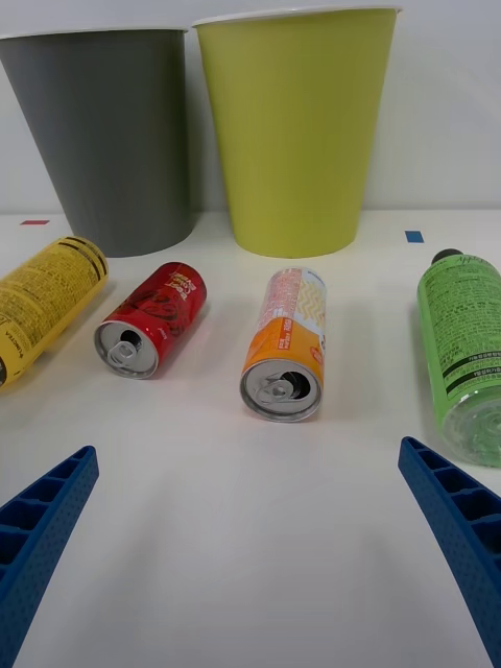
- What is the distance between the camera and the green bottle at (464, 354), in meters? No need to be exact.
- 0.23 meters.
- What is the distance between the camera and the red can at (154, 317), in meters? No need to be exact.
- 0.30 meters.
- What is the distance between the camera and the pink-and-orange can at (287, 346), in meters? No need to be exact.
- 0.25 meters.
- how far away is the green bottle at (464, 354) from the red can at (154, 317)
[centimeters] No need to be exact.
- 21 centimeters.
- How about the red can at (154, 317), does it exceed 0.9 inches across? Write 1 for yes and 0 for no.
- 1
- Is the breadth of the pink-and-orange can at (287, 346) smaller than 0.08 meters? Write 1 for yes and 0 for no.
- 1
